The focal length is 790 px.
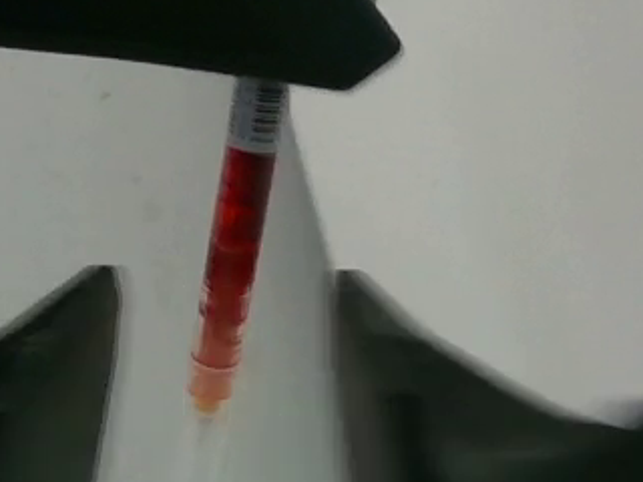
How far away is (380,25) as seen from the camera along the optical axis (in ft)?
0.404

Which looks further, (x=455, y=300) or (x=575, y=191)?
(x=455, y=300)

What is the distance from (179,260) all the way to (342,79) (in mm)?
556

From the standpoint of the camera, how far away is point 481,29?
15.16 inches

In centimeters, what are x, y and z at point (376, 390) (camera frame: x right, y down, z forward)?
(0.6, 1.7, 9.4)

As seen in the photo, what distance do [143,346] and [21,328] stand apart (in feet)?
1.821

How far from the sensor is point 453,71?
1.363ft

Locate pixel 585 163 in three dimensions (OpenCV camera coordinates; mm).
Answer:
(112, -33, 343)

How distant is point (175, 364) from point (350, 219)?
0.658 feet

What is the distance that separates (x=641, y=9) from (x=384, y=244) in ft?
0.883

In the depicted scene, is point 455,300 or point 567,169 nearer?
point 567,169

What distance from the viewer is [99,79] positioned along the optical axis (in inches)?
25.86

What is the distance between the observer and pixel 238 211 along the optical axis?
5.47 inches

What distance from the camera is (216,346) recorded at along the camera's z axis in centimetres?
15.0

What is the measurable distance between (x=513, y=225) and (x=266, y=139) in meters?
0.287

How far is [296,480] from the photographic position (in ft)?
2.228

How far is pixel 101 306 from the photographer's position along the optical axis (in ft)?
0.430

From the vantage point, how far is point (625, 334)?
1.138 feet

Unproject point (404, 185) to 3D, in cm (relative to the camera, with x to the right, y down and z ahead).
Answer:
(5.1, -3.5, 49.4)

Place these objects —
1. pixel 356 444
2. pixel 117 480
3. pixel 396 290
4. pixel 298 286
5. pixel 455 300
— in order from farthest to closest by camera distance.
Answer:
pixel 298 286 > pixel 117 480 > pixel 396 290 > pixel 455 300 > pixel 356 444

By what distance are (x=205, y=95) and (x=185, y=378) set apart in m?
0.246

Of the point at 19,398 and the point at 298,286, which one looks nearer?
the point at 19,398

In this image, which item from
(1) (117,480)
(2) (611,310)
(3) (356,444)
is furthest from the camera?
(1) (117,480)
